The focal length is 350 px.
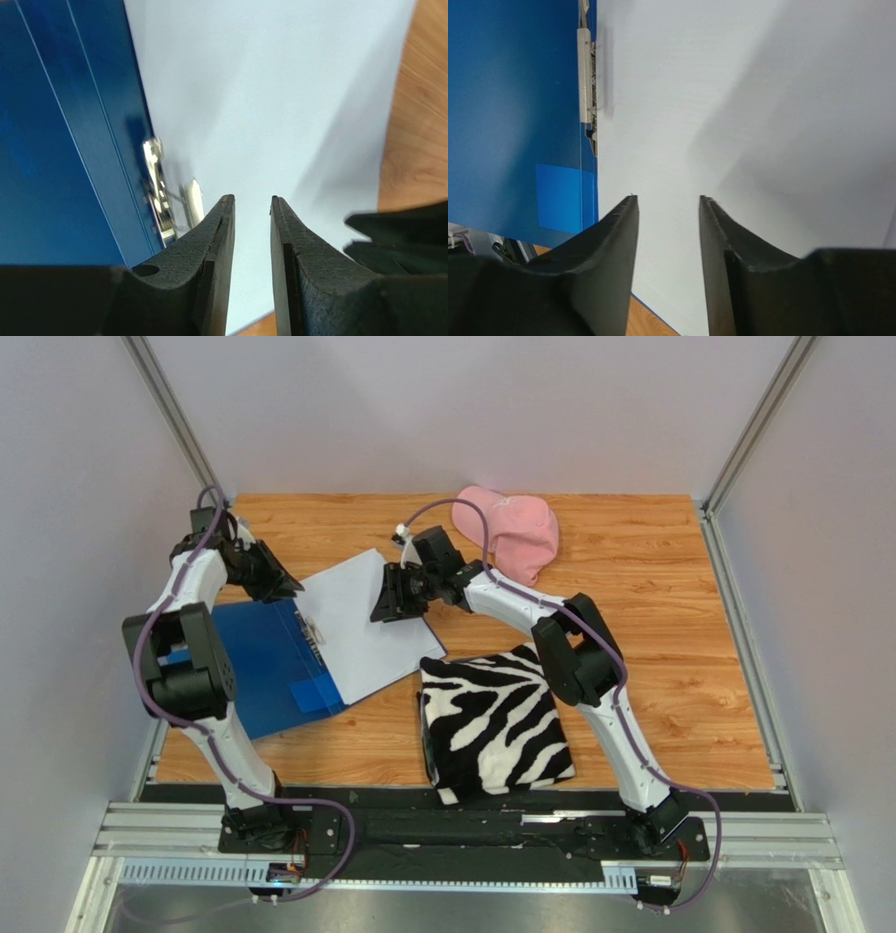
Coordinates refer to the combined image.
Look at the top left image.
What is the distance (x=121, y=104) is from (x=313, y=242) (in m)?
0.133

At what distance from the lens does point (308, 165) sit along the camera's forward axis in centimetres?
28.7

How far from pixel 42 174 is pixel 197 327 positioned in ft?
0.519

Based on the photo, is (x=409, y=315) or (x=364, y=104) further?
(x=364, y=104)

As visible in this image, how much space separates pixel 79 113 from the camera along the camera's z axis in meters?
0.179

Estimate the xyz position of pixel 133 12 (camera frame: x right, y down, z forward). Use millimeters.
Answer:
(-42, -74, 168)

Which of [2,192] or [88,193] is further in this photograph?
[88,193]

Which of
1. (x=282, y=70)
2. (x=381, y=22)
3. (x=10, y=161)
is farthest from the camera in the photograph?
(x=381, y=22)

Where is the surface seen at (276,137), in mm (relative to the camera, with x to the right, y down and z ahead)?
(39, -22, 254)

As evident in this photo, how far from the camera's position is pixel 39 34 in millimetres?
155

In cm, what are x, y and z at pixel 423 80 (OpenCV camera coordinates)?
(19.1, -8.4, 31.6)

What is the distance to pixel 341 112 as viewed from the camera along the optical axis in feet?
0.911

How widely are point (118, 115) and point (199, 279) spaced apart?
0.140 meters

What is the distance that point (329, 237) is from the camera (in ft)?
1.190

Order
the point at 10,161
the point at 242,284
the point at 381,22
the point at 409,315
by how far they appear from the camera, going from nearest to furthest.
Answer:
the point at 409,315
the point at 10,161
the point at 381,22
the point at 242,284

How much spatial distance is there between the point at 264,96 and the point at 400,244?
14.9 centimetres

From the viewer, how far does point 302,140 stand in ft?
0.886

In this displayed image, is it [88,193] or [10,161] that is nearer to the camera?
[10,161]

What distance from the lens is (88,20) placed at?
161 millimetres

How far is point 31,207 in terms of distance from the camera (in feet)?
0.627

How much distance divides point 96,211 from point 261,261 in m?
0.164

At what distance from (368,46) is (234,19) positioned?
121mm

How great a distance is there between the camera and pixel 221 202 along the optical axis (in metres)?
0.135
